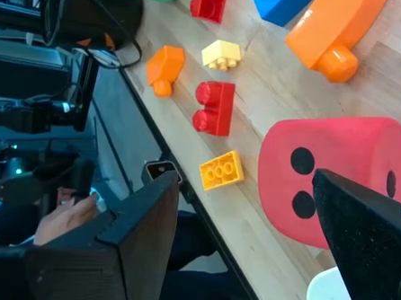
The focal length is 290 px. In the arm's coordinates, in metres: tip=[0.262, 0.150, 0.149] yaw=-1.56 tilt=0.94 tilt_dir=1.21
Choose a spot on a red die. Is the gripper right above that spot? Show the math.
Red die: at (348, 151)
Where the gripper would land: (367, 164)
Error right in the image: about -0.008 m
Error up in the image: about 0.008 m
Image right, in the arm's axes = (cos(yaw), sin(yaw)) = (cos(-1.56), sin(-1.56)) = (0.011, -1.000)
Image up, in the arm's axes = (-sin(yaw), cos(yaw)) = (1.000, 0.011)
Move = error right * image right + error up * image up = -0.008 * (0.011, -1.000) + 0.008 * (1.000, 0.011) = (0.008, 0.008) m
Target = tip + move = (0.262, 0.150) + (0.008, 0.008) = (0.270, 0.158) m
Length of the move = sqrt(0.008^2 + 0.008^2) = 0.011 m
Lined up (within 0.02 m)? 0.011 < 0.02, so yes
